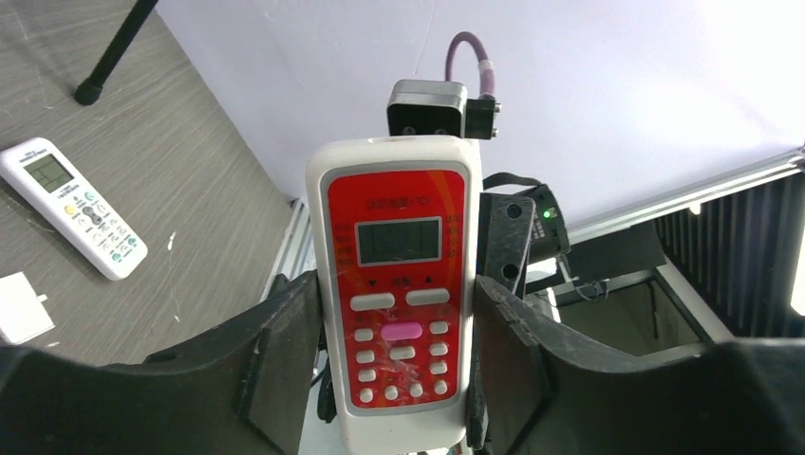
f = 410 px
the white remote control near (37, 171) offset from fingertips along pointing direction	17 cm
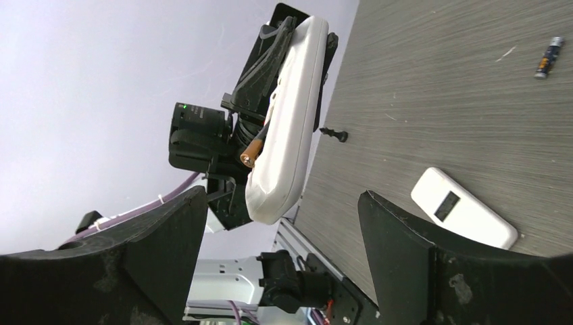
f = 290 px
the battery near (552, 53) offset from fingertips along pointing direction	20 cm
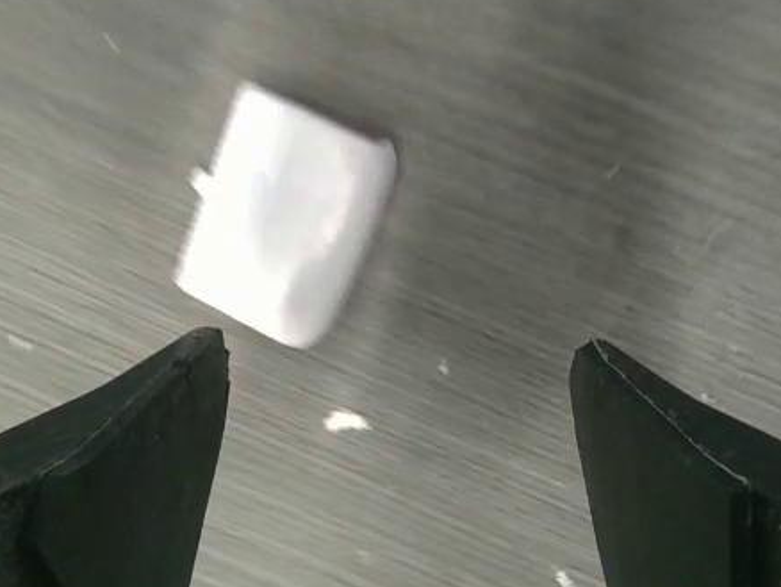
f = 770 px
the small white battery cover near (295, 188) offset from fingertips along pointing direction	3 cm
